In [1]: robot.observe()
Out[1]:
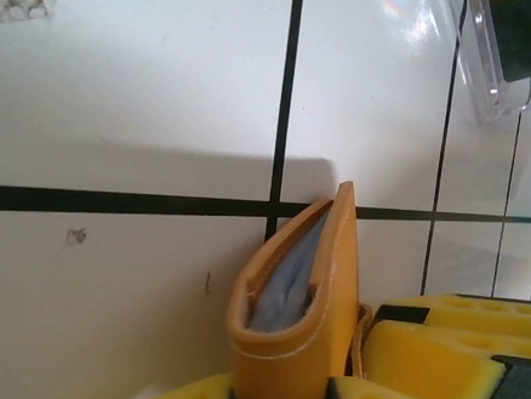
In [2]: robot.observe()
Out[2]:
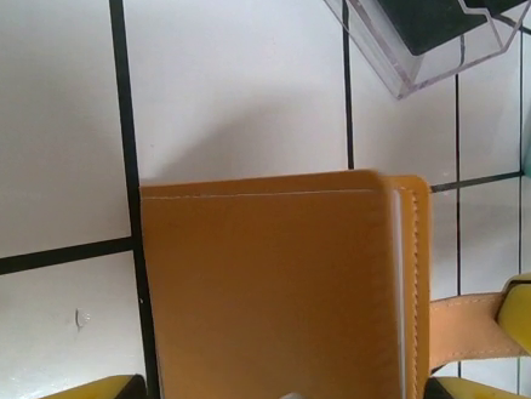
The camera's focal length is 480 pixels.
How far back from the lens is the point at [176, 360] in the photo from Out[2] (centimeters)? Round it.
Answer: 13 centimeters
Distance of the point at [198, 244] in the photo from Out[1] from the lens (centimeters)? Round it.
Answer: 11 centimeters
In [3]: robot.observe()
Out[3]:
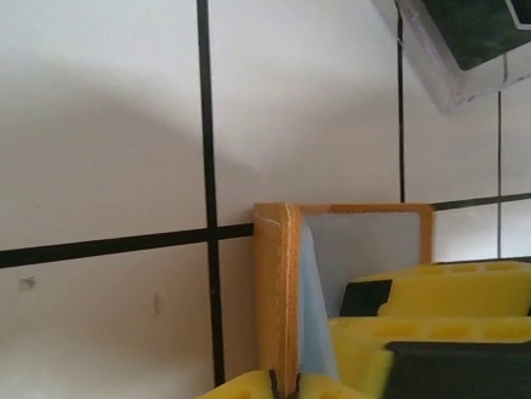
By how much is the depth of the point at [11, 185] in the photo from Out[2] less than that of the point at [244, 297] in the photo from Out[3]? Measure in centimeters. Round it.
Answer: 4 centimeters
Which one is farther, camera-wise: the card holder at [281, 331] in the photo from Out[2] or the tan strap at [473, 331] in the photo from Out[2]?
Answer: the tan strap
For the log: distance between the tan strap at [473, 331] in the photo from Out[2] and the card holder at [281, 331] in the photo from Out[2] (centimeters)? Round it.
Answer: 8 centimeters
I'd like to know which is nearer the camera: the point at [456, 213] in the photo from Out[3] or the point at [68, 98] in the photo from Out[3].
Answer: the point at [68, 98] in the photo from Out[3]
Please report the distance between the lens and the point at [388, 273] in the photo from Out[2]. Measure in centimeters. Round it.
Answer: 8 centimeters
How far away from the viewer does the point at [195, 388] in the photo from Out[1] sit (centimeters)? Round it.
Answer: 8 centimeters
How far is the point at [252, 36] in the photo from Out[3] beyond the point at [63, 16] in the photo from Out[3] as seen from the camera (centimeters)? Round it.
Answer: 4 centimeters
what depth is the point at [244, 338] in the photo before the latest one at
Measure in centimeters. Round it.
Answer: 11 centimeters
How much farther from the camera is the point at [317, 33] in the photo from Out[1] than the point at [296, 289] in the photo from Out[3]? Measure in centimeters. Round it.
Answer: 4 centimeters
